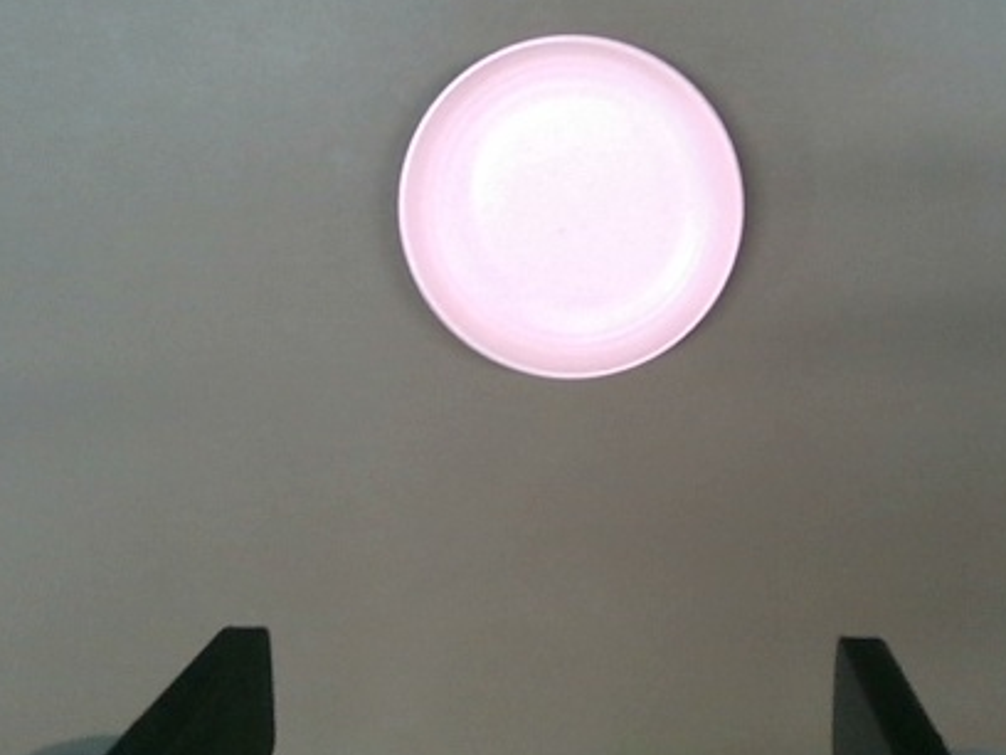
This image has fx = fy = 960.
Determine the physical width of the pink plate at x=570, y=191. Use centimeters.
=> 19.7
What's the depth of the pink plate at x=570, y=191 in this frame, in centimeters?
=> 56.3
